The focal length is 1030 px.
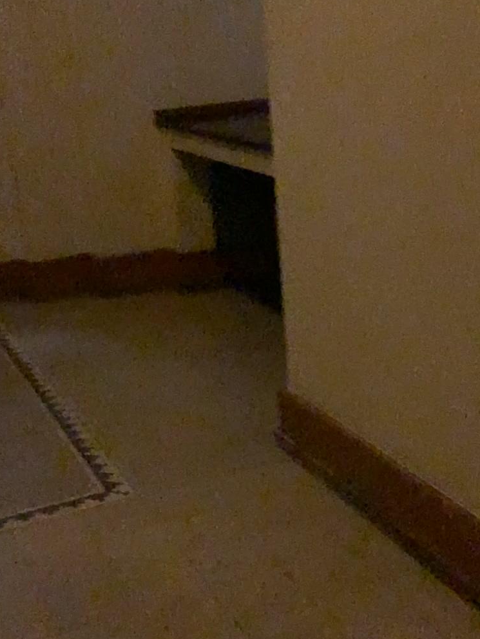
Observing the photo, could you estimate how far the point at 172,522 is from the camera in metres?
3.06

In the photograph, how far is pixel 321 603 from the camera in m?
2.59

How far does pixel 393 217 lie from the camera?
2.64 m

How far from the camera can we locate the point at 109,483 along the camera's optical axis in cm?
333

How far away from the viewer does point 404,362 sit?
2.75 metres

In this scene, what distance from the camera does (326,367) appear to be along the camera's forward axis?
128 inches

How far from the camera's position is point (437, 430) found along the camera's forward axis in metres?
2.66

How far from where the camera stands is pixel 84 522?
3.10 m

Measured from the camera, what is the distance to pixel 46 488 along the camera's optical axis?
3336 millimetres

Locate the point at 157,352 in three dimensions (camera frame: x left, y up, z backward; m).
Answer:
(0.36, -0.15, -4.50)

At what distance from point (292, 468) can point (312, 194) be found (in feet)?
2.96

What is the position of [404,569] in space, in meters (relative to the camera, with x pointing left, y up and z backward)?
(-0.43, -0.66, -2.73)

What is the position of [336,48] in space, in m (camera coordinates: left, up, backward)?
(-0.26, 0.73, -2.78)
